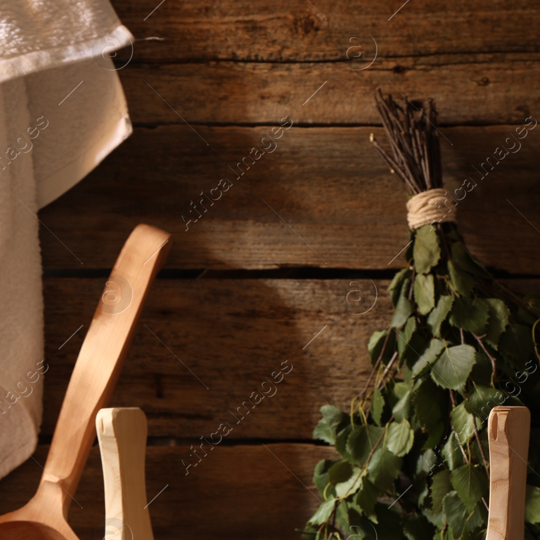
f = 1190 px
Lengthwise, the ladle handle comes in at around 23.0 centimetres.
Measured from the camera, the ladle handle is 91.4 centimetres away.
